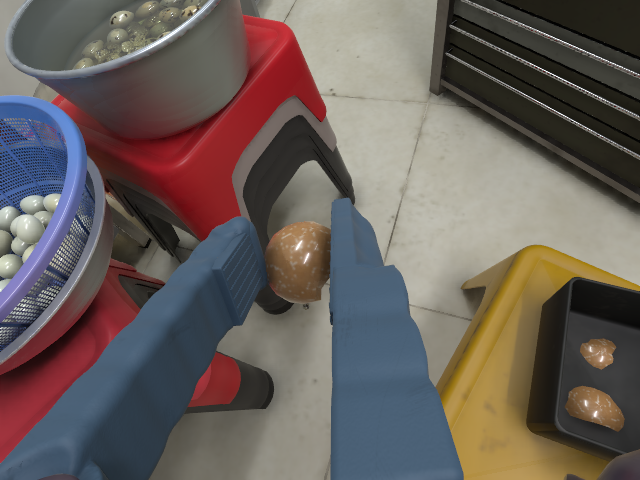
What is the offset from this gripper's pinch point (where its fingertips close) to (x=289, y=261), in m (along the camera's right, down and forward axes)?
(-0.023, 0.015, -0.014)

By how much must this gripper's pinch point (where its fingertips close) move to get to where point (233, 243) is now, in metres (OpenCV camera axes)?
(-0.048, 0.006, -0.027)

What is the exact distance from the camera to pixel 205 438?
61.7 centimetres

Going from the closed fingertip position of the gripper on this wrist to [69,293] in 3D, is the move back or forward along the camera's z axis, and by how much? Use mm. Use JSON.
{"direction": "forward", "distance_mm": 92}

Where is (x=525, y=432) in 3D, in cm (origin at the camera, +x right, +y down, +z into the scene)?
(18.1, 16.9, 32.0)

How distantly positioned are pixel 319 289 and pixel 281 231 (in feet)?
0.12

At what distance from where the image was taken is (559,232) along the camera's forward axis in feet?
2.19

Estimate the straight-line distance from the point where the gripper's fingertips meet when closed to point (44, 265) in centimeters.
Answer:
20.5

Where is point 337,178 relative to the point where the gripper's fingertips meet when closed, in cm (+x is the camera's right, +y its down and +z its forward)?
(2.4, -10.9, 48.1)

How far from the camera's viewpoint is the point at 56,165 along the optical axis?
38.3 cm

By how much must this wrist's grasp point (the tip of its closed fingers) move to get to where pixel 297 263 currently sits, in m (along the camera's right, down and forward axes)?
(-0.019, 0.016, -0.015)

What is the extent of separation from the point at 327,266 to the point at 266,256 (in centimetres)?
3.3

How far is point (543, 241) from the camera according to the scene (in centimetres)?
66.6

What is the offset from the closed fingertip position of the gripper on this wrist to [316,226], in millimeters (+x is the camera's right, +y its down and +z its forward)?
(-10, -2, -1)

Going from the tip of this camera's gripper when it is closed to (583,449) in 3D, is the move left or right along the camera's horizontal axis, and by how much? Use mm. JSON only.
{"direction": "right", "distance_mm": 202}

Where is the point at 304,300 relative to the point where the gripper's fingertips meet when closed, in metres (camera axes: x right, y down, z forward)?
(-0.016, 0.036, -0.003)

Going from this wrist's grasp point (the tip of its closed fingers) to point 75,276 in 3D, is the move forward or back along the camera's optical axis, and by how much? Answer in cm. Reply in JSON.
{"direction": "forward", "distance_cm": 9.7}

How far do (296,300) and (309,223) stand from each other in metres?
0.04

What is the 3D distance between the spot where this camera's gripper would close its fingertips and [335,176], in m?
0.49

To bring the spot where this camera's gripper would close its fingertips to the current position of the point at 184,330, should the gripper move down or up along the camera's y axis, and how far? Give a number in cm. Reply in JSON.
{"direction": "down", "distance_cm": 3.7}
